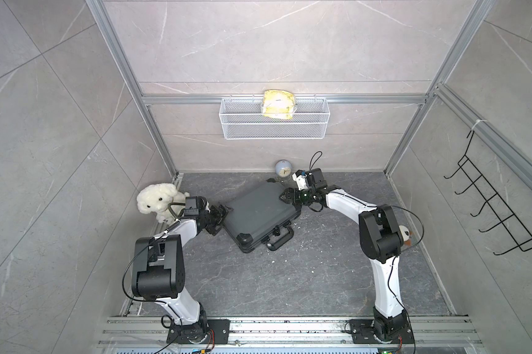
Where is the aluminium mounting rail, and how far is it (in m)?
(119, 331), 0.765 m
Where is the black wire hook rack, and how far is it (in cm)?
(468, 183), 75.6 cm
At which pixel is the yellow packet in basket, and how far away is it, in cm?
(278, 104), 87.7 cm
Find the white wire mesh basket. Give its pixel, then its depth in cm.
(237, 120), 90.6 cm
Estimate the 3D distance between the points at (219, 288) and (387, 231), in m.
0.619
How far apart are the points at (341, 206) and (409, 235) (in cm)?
48.3
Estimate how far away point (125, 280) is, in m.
0.436
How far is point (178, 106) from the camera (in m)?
0.983
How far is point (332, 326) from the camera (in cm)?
76.9
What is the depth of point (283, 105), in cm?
87.4
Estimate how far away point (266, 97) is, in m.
0.880
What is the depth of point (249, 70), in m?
0.863
